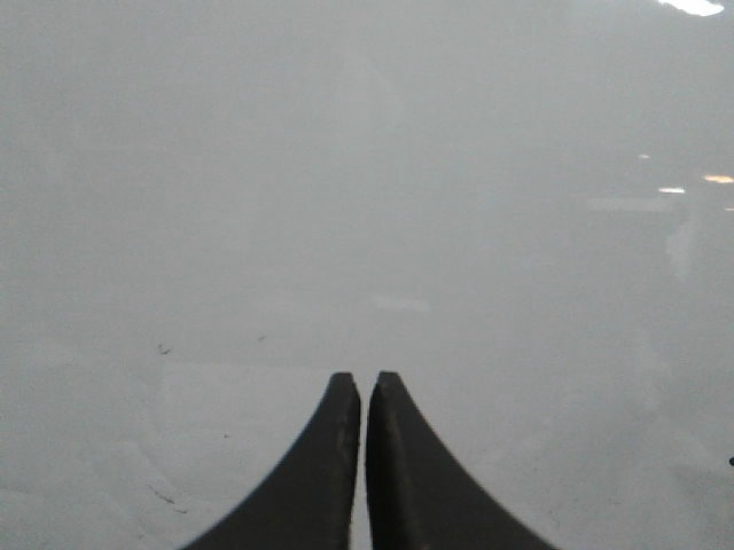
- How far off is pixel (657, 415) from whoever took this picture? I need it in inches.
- about 10.4 in
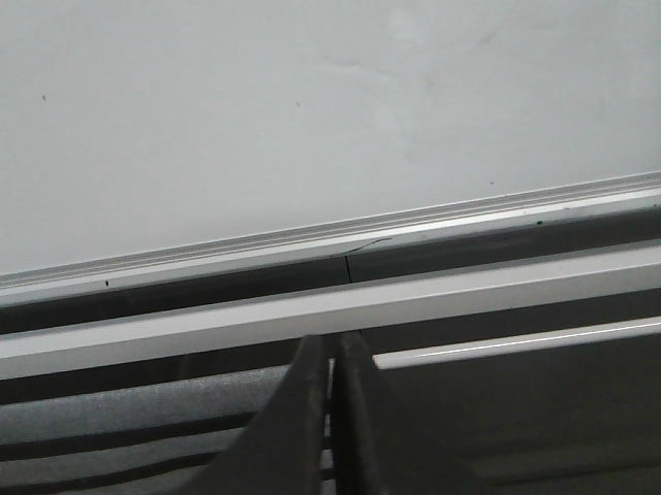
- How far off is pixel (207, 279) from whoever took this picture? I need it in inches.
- about 10.5 in
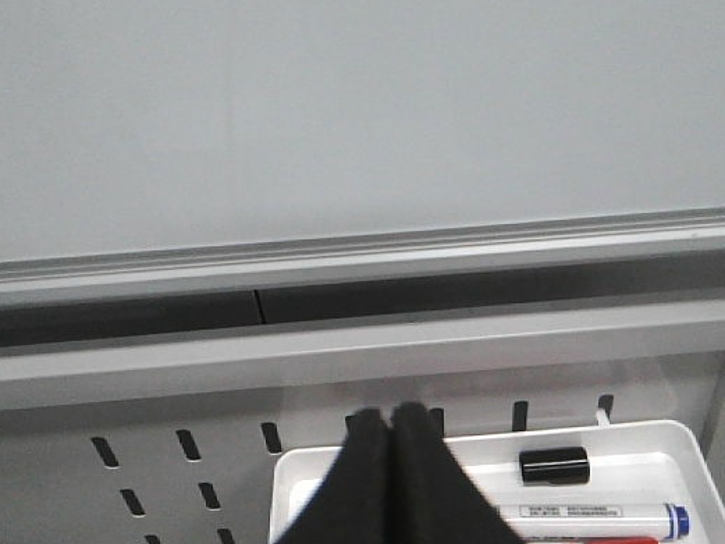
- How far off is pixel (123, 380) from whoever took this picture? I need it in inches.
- about 12.1 in
